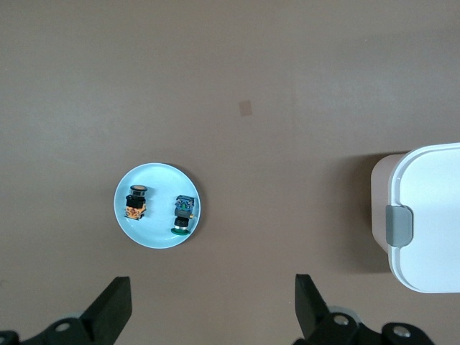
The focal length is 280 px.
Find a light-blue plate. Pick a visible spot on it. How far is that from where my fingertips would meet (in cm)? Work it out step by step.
Where the fingertips would meet: at (214, 281), depth ≈ 16.4 cm
Light-blue plate: at (167, 182), depth ≈ 59.5 cm
Forward = object depth - fingertip depth = 59.5 - 16.4 = 43.1 cm
Right of the fingertips ≈ -12.9 cm
Down from the fingertips ≈ -4.7 cm
Total distance = sqrt(forward^2 + right^2 + down^2) = sqrt(43.1^2 + (-12.9)^2 + (-4.7)^2) = 45.2 cm
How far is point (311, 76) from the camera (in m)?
0.550
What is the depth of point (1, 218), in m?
0.628
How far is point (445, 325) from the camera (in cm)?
60.3
